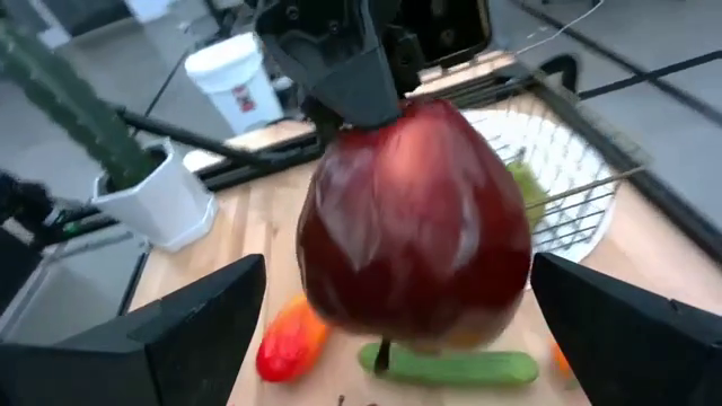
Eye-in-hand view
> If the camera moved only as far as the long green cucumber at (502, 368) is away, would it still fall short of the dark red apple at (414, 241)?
No
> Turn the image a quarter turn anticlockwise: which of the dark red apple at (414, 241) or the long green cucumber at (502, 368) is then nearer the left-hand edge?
The dark red apple
